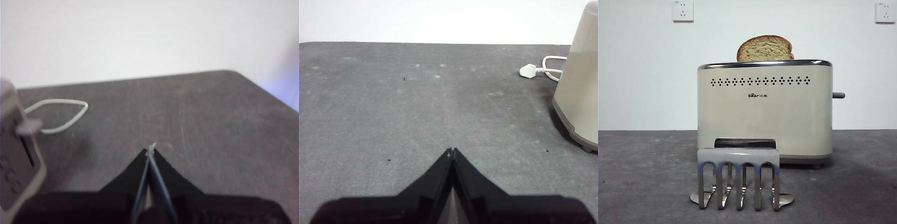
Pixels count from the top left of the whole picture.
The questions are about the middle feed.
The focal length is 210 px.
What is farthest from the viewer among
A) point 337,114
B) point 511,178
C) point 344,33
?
point 344,33

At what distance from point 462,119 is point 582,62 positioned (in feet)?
0.620

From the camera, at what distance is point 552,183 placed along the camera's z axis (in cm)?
25.3

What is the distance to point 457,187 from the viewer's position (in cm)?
10.1

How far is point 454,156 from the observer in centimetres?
11.6

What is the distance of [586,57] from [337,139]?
356mm

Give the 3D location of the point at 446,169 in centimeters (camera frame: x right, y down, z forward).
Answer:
(-0.3, 2.7, 10.1)

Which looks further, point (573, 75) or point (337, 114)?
point (337, 114)

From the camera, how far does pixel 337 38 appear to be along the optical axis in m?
0.675

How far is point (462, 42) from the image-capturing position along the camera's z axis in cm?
72.5

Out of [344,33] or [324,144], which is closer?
[324,144]

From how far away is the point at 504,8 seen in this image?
0.681 m

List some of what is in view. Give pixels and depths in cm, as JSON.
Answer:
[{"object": "white plug", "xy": [529, 71], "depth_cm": 50.2}]

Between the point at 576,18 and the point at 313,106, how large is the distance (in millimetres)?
808

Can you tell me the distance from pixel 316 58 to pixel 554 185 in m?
0.601

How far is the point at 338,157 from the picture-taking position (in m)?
0.274

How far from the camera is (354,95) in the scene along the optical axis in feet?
1.322

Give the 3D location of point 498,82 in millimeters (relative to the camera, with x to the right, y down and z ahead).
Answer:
(104, -66, 476)
